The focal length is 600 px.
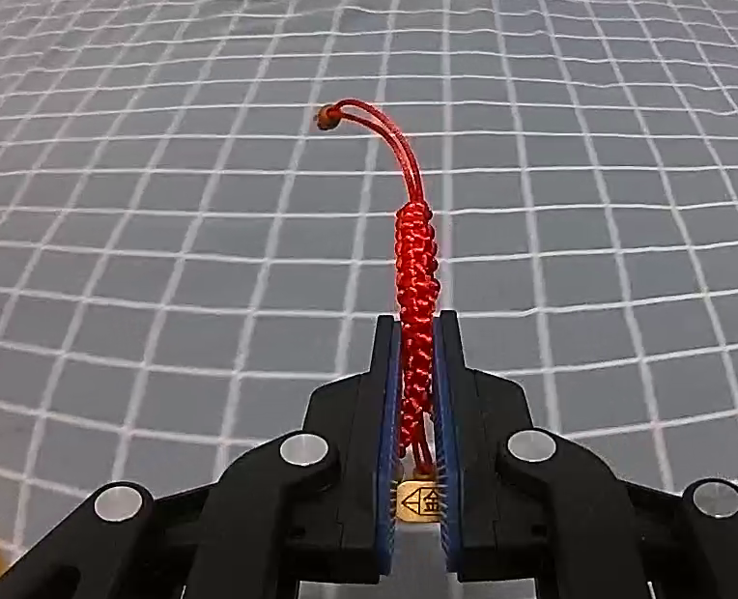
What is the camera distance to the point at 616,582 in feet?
0.176

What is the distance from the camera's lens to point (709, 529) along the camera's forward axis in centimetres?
5.8

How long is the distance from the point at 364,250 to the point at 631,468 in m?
0.183

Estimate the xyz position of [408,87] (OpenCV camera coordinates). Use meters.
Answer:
(0.029, -0.160, 0.428)

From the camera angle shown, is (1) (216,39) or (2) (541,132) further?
(1) (216,39)

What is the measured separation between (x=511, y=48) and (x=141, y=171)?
0.318 metres

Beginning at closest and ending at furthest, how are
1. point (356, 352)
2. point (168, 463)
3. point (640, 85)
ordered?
point (168, 463)
point (356, 352)
point (640, 85)

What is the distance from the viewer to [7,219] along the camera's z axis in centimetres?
35.2

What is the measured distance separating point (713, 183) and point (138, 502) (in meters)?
0.401

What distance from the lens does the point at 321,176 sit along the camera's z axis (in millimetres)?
372

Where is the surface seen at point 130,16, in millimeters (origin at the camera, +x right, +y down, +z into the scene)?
(-251, -277, 523)

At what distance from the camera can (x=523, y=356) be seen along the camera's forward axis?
285 mm

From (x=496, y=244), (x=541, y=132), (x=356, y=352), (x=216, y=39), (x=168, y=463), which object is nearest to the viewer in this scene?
(x=168, y=463)

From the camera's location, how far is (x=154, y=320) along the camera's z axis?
0.305m

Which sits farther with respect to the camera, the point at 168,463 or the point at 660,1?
the point at 660,1

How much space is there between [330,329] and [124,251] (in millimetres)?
139

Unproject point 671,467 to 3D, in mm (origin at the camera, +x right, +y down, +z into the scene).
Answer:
(136, 83, 243)

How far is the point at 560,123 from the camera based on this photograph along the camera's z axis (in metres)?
0.398

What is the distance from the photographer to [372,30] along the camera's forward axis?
0.482 m

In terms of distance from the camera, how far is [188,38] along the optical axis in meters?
0.489

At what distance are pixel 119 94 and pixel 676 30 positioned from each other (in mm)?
522

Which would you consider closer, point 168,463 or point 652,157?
point 168,463

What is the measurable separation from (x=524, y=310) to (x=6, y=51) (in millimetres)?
569
